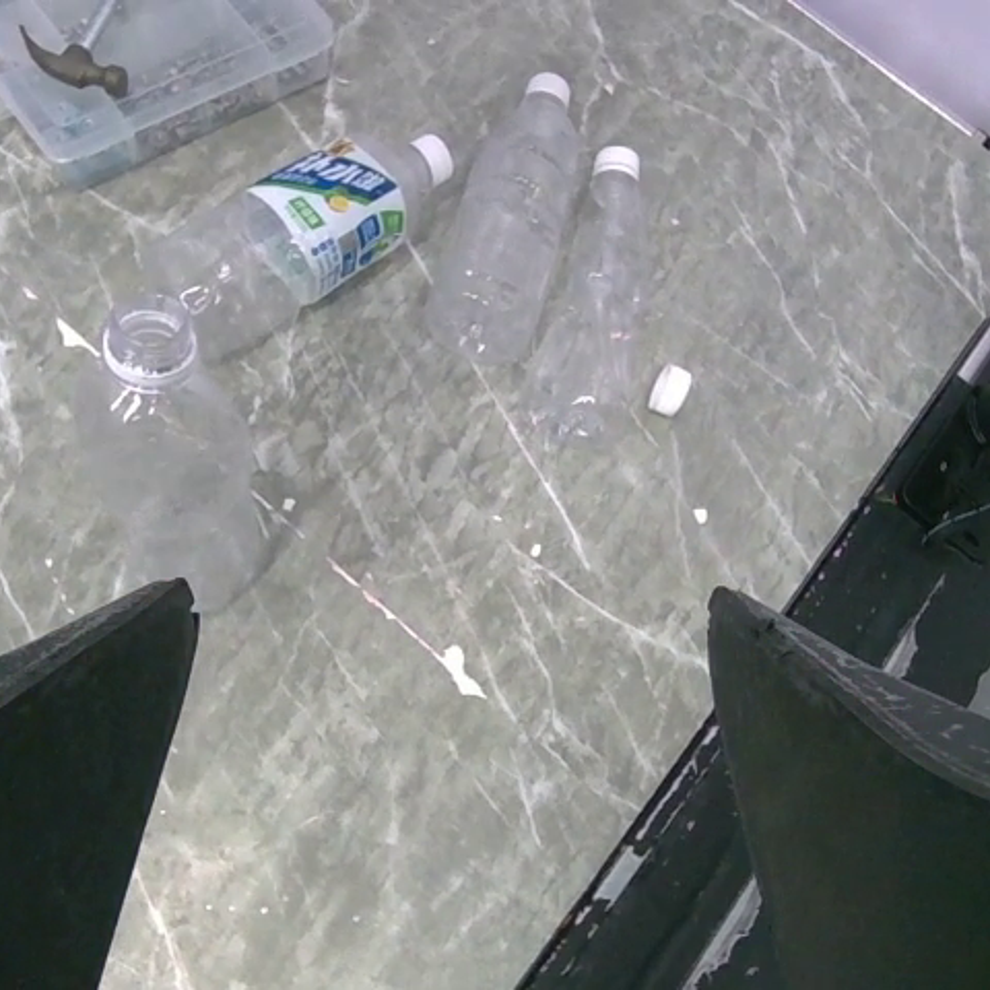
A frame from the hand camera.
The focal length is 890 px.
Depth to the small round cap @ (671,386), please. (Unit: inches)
21.3

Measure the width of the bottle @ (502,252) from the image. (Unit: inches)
2.5

